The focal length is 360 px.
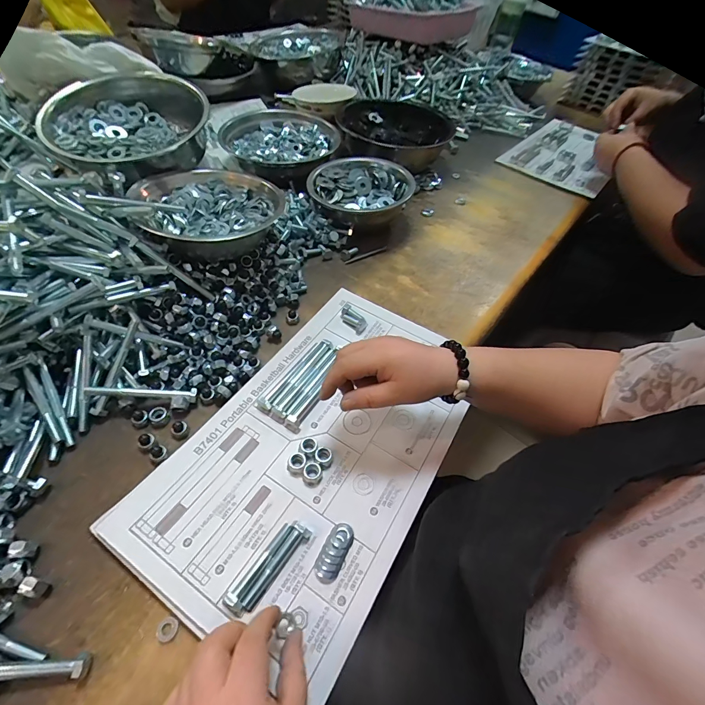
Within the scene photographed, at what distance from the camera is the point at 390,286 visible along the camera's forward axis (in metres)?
0.549

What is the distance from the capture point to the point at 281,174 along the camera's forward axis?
0.660 meters

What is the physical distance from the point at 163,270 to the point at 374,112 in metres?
0.611

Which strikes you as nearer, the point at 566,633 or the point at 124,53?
the point at 566,633

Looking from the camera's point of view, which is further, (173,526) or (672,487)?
(173,526)

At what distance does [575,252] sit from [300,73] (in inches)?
33.13

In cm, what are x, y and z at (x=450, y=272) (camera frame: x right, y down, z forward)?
(15.9, -12.9, 57.9)

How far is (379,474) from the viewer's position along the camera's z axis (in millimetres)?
358

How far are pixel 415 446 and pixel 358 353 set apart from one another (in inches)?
5.33

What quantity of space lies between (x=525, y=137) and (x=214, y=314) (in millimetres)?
956

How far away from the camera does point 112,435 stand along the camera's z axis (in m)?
0.377

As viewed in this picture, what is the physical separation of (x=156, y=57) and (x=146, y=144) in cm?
46.3

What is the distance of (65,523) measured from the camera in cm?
32.3

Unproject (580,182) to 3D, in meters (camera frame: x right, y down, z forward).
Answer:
(0.531, -0.396, 0.837)

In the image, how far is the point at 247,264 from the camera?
480 mm

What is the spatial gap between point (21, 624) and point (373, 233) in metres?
0.597

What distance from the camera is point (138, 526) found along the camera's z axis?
310 mm

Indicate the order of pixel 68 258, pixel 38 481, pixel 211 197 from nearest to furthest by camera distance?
pixel 38 481, pixel 68 258, pixel 211 197

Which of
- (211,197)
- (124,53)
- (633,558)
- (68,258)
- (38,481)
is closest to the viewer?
(633,558)

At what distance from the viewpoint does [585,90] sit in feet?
3.774

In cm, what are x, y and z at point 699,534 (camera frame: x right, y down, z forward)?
(13.7, 7.2, 14.2)

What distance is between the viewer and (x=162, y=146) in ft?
1.787

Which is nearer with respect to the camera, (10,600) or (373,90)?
(10,600)
